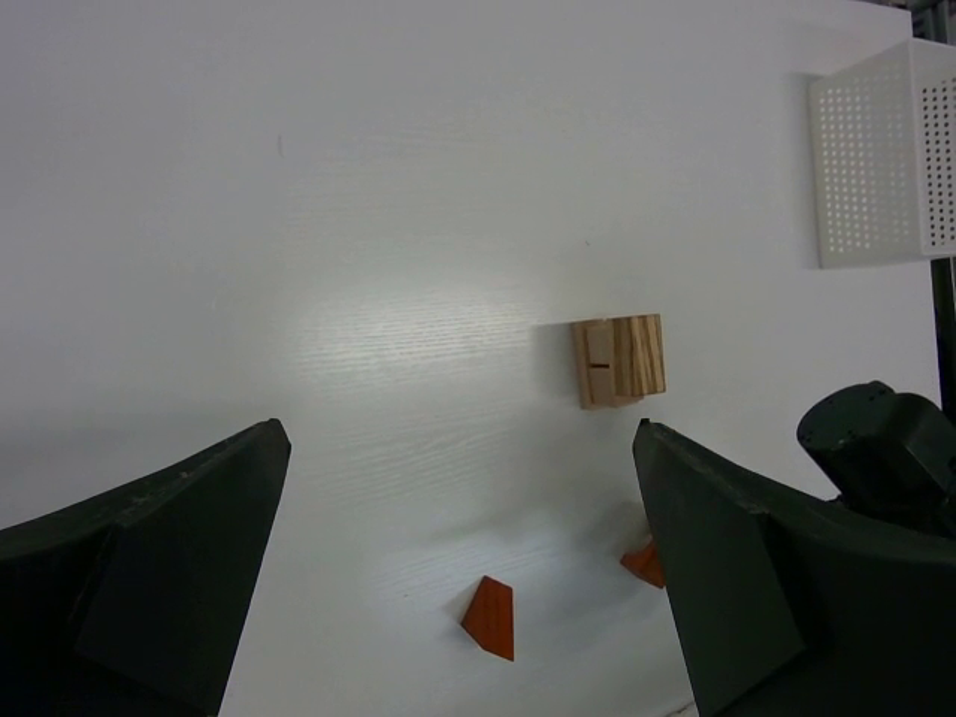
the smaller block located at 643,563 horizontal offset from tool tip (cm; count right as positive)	14.6
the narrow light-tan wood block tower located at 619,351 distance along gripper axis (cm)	20.8
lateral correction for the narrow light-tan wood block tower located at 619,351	right
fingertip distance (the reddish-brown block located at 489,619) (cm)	33.7
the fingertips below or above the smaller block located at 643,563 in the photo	above
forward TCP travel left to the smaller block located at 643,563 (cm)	10.7
